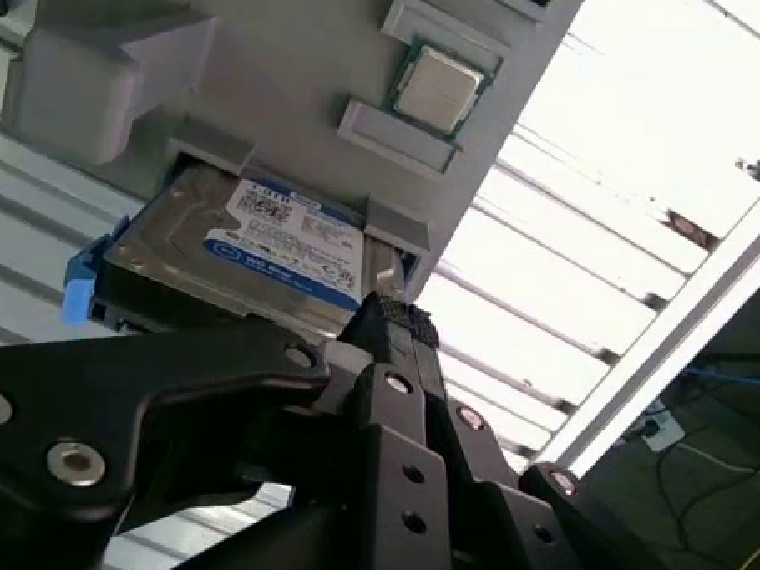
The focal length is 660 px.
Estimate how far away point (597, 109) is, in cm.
31.2
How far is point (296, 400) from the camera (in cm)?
11.3
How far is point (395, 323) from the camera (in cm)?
15.9
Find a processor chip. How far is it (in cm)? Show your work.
Location: (438, 92)
Edge pixels: (403, 74), (472, 108)
Span in pixels = sqrt((472 - 403)^2 + (108 - 74)^2) = 77 px
Real span: about 3.4 cm
Depth = focal length * real span / span in pixels = 660 * 3.4 / 77 = 29.1 cm
